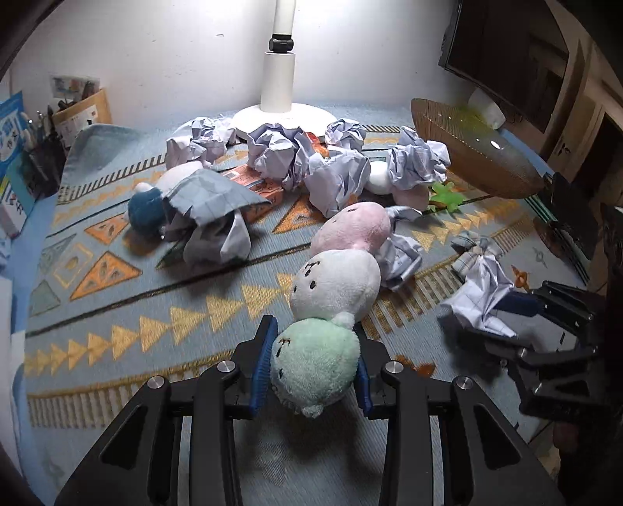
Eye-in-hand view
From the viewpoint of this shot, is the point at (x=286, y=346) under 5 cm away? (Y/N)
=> N.
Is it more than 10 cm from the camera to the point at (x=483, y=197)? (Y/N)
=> Y.
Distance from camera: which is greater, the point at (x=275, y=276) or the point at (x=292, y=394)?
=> The point at (x=275, y=276).
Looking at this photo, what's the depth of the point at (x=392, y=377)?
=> 6.9 cm.
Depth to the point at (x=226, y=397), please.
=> 6.5 cm.
